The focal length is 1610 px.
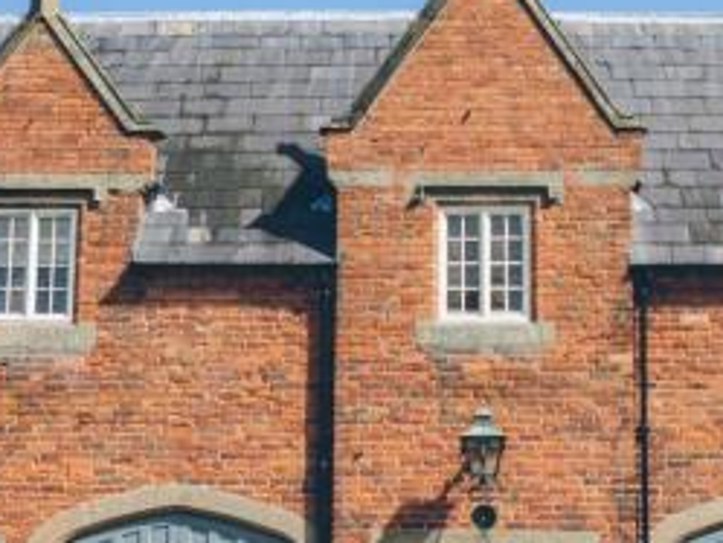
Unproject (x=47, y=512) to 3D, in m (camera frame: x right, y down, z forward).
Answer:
(-3.57, 2.75, 18.68)

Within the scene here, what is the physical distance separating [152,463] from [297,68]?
600 centimetres

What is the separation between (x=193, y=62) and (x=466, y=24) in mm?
4438

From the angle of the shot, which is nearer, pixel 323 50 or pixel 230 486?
pixel 230 486

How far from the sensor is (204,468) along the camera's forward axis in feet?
61.1

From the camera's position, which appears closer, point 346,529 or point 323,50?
point 346,529

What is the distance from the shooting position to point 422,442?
1827 cm

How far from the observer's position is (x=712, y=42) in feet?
71.6

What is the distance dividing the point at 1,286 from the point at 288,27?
5671 millimetres

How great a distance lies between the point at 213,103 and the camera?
69.8ft

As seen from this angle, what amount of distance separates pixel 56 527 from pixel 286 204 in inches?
183

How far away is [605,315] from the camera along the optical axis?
60.8 ft

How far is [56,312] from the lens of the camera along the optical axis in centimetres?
1936

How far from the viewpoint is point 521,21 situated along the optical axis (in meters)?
19.3

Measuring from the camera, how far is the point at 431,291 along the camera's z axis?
18.7m

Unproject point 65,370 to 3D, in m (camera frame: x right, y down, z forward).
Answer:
(-3.43, 1.14, 18.95)

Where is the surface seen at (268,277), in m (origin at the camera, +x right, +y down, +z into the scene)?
(-1.08, 0.07, 19.00)

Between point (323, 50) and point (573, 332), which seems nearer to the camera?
point (573, 332)

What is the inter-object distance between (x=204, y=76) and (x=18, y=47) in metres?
2.78

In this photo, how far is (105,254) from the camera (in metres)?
19.2

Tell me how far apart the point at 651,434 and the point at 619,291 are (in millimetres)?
1683
